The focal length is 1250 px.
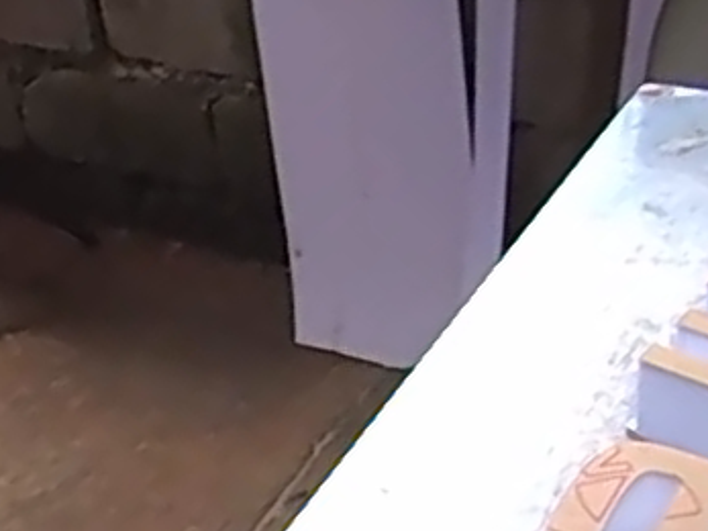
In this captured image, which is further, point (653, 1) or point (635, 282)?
point (653, 1)

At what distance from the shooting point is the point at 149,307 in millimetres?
2223

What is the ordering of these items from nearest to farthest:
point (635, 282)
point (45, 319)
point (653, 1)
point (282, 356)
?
point (635, 282), point (653, 1), point (282, 356), point (45, 319)

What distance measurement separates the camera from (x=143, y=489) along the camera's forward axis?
69.86 inches

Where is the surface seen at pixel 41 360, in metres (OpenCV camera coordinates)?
(-0.527, 0.160, 2.100)

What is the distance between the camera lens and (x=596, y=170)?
811 mm

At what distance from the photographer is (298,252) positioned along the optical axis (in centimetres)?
207.9

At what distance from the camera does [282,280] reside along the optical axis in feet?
6.95

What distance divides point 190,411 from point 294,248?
1.071 feet

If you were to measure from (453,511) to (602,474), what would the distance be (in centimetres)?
8.5

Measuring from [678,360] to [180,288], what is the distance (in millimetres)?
1736

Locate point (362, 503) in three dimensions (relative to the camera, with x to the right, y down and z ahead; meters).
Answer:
(0.004, 0.107, 0.560)

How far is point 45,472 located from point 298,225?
584 millimetres

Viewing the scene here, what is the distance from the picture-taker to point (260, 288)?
2.14 meters

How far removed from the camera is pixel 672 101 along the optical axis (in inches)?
34.17

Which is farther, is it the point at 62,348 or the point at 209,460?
the point at 62,348

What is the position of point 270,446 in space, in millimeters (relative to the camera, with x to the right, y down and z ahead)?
(-124, 268, 1845)

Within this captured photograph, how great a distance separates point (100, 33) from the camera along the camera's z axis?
219.2 centimetres

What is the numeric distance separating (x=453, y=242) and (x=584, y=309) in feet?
4.12

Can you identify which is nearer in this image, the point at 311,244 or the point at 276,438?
the point at 276,438

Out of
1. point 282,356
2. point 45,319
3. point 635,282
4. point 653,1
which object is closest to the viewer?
point 635,282

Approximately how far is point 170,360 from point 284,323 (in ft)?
0.72

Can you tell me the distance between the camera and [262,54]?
2054 mm
